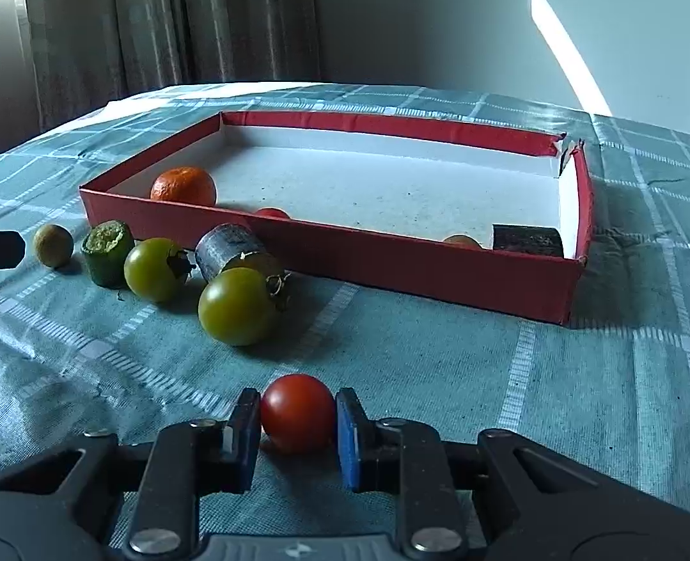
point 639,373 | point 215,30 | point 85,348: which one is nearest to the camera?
point 639,373

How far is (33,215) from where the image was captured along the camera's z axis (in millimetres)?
346

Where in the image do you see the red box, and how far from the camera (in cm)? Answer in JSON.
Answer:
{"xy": [430, 262], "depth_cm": 21.9}

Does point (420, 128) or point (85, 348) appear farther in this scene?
point (420, 128)

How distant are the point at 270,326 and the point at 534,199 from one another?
0.714 ft

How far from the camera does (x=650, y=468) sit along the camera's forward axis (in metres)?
0.140

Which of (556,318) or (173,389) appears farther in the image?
(556,318)

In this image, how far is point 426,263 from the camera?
8.64 inches

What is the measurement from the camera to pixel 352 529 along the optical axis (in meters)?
0.132

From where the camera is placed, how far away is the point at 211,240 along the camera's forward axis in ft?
0.755

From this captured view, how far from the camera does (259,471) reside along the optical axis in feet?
0.463

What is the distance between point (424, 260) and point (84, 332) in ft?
0.563

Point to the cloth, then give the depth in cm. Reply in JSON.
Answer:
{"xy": [621, 404], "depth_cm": 16.8}

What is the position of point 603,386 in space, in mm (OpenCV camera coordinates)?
(110, 44, 178)

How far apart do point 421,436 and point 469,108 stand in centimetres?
53.2

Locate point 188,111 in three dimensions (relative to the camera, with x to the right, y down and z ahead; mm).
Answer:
(-204, -226, 587)

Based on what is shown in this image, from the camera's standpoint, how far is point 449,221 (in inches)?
11.76

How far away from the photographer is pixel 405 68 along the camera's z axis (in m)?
1.225

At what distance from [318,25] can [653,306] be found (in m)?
1.359
